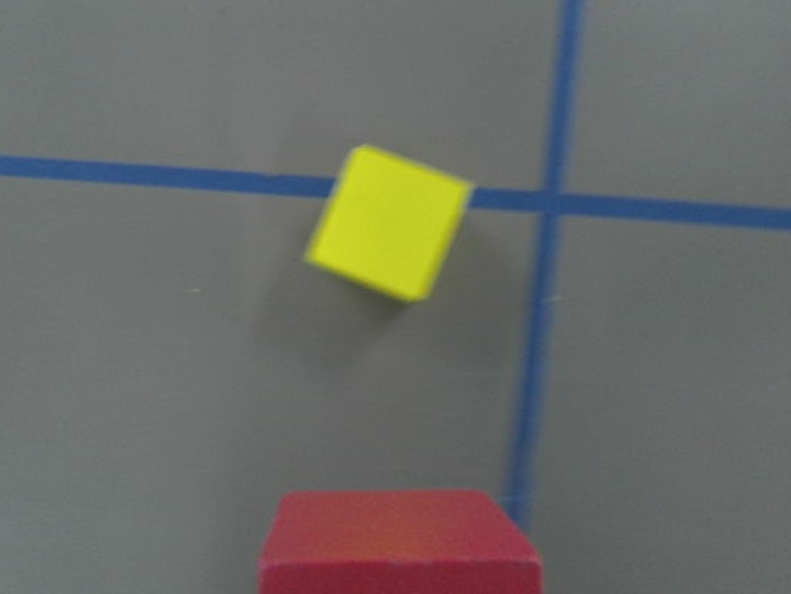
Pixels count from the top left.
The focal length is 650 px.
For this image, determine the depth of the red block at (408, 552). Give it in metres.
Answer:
Somewhere near 0.127 metres.
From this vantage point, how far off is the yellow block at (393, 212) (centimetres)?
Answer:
The camera is 24.7 centimetres from the yellow block at (393, 212).
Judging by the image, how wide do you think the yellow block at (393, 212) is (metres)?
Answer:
Roughly 0.049 metres.
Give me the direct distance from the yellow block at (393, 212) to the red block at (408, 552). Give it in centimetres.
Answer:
Roughly 14.4 centimetres.
